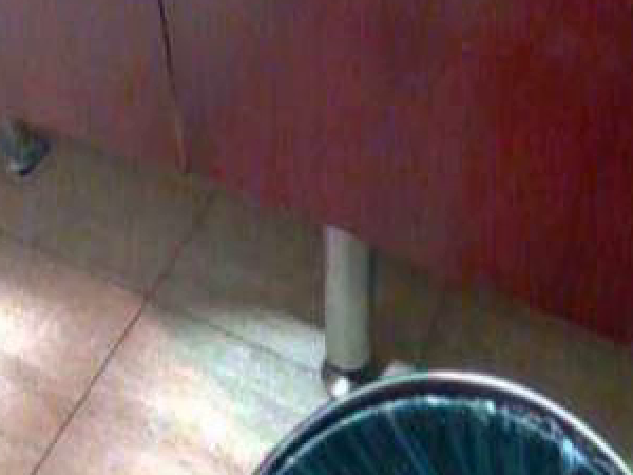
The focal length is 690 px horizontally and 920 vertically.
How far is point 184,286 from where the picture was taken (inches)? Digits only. 30.7
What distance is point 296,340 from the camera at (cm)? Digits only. 72.7
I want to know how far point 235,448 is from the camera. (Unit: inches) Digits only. 25.8
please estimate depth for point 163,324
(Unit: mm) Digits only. 748
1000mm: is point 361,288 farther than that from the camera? Nope.
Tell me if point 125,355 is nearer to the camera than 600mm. Nope.
